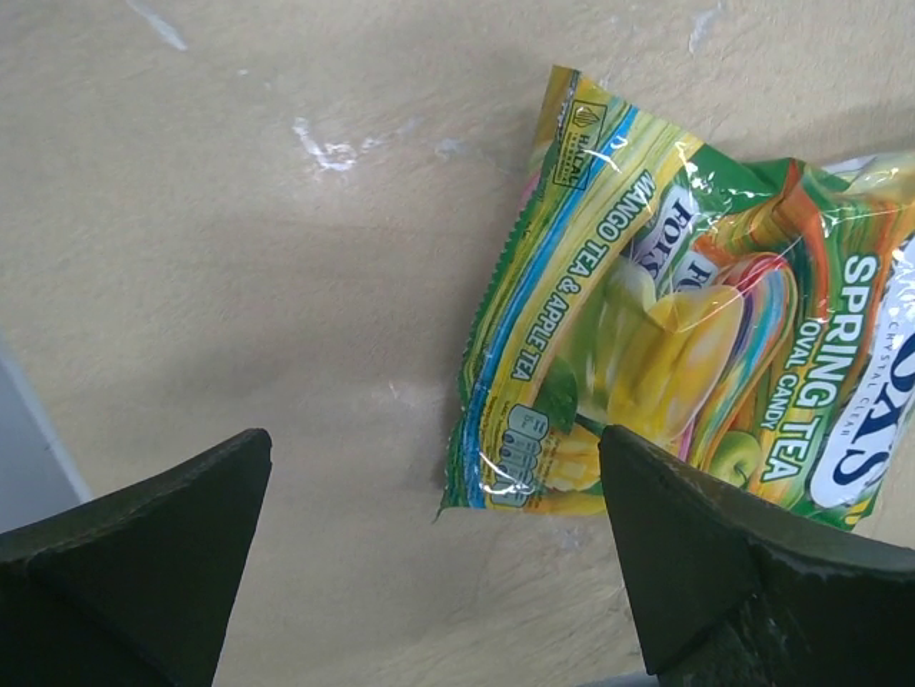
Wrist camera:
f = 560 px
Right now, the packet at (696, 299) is 0.08 metres from the gripper tips.
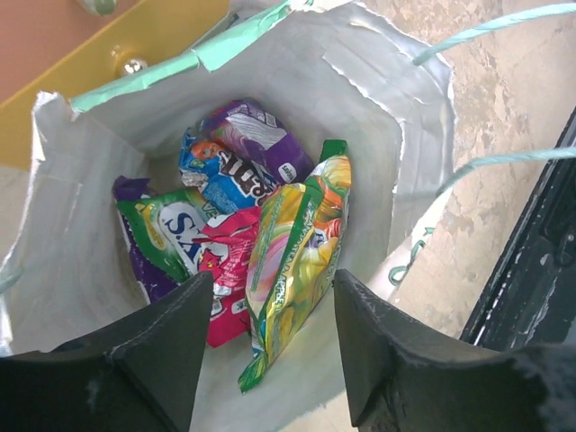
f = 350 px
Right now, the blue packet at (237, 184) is 0.11 metres from the gripper tips.
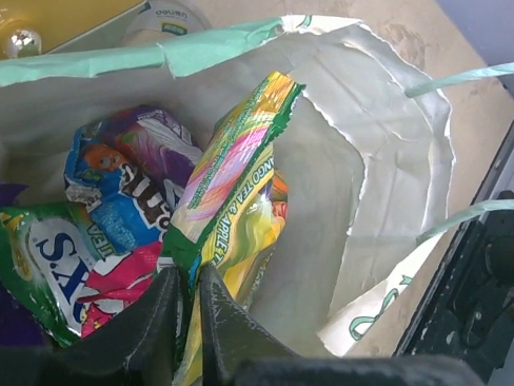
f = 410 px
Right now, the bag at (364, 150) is 0.10 metres from the gripper tips.
